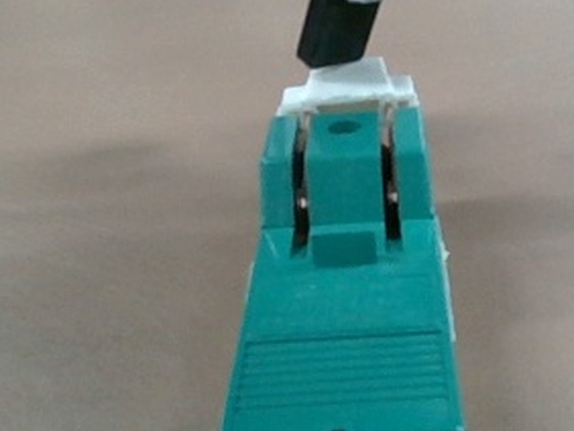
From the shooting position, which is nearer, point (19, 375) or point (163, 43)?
point (19, 375)

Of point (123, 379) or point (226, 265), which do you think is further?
point (226, 265)

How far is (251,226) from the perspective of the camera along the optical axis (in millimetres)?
259

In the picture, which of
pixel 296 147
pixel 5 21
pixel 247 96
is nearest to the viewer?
pixel 296 147

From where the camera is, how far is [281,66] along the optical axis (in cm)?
39.1

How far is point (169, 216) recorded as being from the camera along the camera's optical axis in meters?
0.272

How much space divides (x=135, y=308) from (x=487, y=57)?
222 millimetres

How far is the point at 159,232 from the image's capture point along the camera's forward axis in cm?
26.3

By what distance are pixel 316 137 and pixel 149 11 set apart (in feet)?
1.107

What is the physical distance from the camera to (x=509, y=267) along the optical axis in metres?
0.221

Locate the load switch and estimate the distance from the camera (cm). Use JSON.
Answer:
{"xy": [347, 320], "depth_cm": 16.0}

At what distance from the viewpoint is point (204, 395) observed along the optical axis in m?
0.192

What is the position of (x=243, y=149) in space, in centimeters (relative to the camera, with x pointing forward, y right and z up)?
(31.3, -1.7, 2.6)

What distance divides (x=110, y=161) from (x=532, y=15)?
0.797 feet

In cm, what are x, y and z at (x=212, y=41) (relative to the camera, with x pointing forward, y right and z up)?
(43.6, -4.0, 9.5)

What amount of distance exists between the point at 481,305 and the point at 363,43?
86mm

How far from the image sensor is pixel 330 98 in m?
0.217

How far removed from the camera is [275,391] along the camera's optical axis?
146mm
